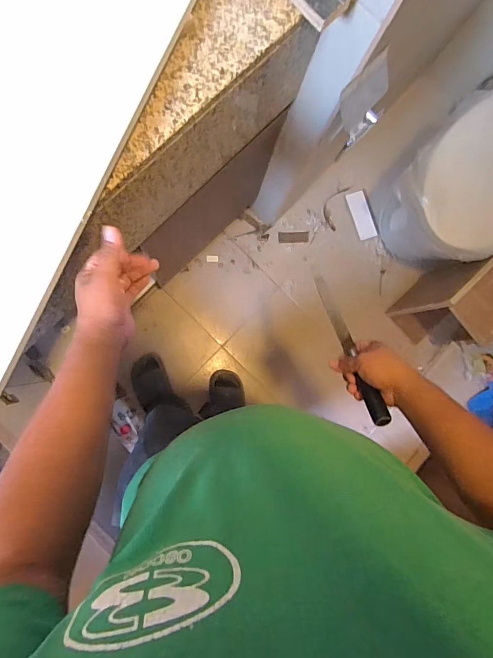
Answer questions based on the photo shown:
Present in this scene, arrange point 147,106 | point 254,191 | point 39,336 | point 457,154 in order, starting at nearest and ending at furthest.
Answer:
point 147,106, point 39,336, point 457,154, point 254,191

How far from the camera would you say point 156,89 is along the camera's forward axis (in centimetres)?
51.0

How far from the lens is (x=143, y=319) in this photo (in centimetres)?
137.6

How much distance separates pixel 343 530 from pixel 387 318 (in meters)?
1.33

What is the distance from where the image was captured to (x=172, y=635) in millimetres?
186

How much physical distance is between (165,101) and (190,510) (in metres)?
0.49

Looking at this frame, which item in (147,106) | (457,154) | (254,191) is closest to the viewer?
(147,106)

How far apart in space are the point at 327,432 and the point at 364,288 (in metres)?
1.21

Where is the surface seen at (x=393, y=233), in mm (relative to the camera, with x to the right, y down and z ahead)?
(534, -348, 1415)

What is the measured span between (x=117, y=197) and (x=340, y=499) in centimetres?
46.9

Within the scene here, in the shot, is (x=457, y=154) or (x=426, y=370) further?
(x=426, y=370)

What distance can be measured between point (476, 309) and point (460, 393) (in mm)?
468

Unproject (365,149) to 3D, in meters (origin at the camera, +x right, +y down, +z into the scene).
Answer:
(0.440, -0.664, 1.442)

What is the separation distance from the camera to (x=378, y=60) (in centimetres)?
67.3

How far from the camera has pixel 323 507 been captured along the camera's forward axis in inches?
9.58

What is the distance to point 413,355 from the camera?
4.787 ft

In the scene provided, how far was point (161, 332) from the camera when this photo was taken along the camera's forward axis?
4.537 ft

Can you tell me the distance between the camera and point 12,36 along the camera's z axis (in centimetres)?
49.5

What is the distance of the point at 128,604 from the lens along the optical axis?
0.694 feet

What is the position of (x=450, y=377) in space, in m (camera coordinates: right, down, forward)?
(0.750, 0.177, 1.432)

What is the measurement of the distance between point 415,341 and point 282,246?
0.61 metres

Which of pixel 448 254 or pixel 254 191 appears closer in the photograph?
pixel 448 254

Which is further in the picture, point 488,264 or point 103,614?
point 488,264
